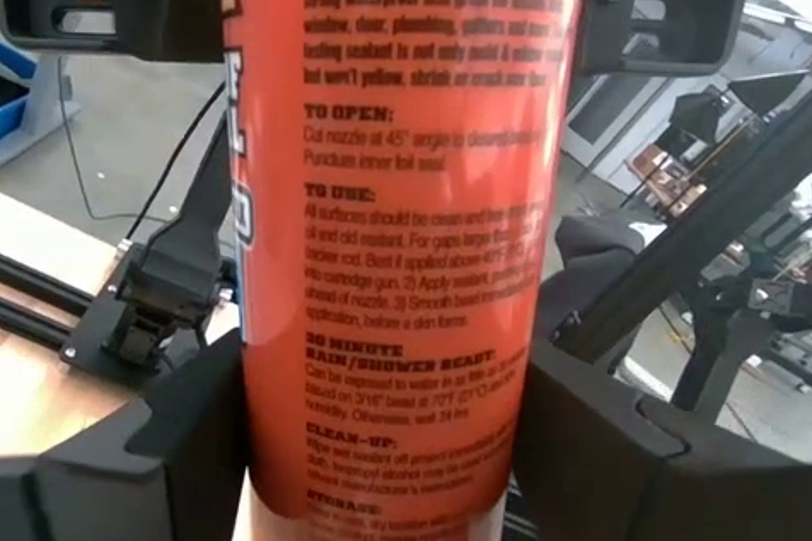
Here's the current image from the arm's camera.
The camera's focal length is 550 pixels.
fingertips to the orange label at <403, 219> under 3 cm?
Nope.
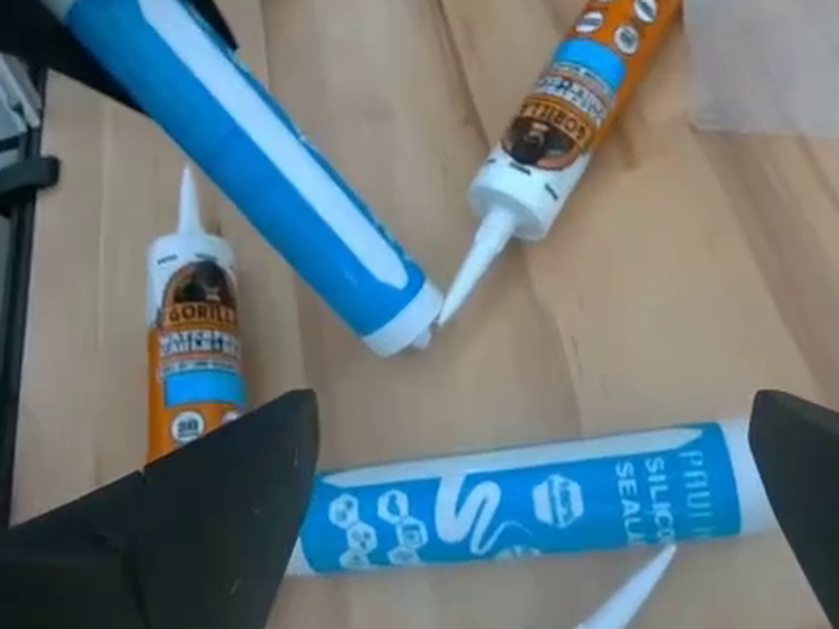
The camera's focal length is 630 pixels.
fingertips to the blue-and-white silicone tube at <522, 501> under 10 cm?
Nope.
